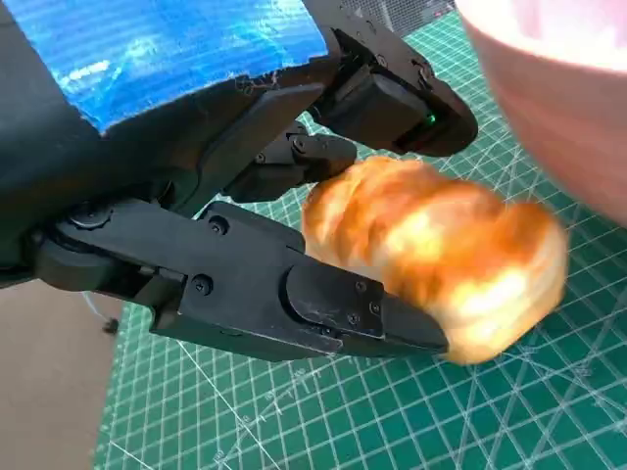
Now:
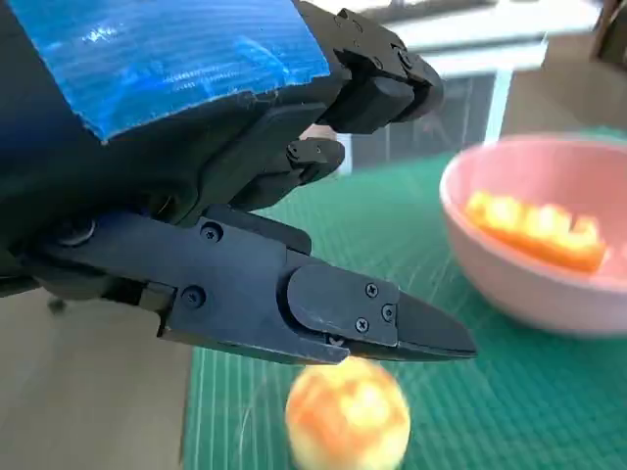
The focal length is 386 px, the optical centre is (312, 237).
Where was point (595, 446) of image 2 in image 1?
out of view
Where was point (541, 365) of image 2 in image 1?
out of view
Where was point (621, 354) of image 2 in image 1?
out of view
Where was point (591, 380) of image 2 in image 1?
out of view
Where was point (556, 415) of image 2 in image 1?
out of view
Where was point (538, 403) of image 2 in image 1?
out of view
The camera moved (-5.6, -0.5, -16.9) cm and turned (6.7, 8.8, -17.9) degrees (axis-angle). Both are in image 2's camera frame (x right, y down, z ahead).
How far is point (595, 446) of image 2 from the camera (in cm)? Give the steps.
Same point in image 1: out of view, so can't triangulate
Depth ≈ 22.6 cm
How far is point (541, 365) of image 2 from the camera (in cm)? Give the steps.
Same point in image 1: out of view, so can't triangulate
Depth ≈ 26.9 cm
